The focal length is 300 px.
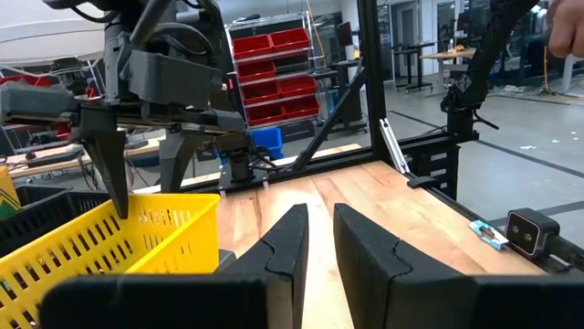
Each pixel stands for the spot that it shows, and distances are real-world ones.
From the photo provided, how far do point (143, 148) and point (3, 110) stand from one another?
1.854 meters

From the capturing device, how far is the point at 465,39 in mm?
4943

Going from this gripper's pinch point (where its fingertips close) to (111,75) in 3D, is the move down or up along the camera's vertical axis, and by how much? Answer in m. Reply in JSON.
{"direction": "up", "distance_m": 0.094}

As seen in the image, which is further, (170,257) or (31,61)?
(31,61)

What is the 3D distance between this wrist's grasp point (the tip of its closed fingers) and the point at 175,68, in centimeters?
15.9

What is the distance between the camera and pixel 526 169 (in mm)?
2310

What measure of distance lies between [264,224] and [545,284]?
0.550 meters

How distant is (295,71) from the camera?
13.291 ft

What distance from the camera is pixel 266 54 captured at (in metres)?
3.916

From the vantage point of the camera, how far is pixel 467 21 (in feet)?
15.966

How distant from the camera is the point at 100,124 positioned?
0.225 metres

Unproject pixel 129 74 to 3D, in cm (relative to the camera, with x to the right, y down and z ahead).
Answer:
(-12.6, -7.0, 22.3)

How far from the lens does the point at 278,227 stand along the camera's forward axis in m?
0.084

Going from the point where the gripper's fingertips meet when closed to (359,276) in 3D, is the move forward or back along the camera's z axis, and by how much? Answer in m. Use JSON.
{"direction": "back", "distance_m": 0.034}

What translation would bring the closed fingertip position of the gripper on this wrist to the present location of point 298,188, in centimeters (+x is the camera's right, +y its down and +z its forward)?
(0.0, 3.1, 58.4)

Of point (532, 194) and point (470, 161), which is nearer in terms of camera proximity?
point (532, 194)

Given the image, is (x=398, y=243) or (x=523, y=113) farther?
(x=523, y=113)

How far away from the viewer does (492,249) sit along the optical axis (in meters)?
0.398

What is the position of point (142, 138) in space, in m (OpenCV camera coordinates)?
(-1.073, -0.203, 2.079)

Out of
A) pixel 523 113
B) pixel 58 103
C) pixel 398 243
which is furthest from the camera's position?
pixel 523 113

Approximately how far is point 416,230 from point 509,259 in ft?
0.406

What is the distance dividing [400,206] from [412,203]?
2.4 centimetres

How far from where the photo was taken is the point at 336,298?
36.7 cm

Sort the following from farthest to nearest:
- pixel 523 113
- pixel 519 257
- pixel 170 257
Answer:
1. pixel 523 113
2. pixel 519 257
3. pixel 170 257

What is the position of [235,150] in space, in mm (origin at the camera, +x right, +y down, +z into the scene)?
(-143, -41, 719)

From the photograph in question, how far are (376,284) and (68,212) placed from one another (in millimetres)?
367

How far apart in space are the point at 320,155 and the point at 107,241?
646 millimetres
